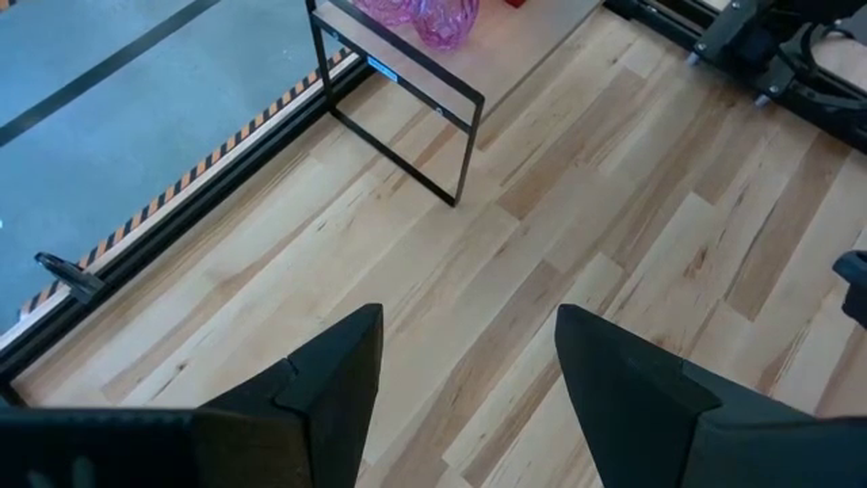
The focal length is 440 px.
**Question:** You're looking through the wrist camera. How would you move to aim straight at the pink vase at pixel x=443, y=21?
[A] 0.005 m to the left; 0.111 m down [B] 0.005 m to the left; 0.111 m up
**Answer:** [B]

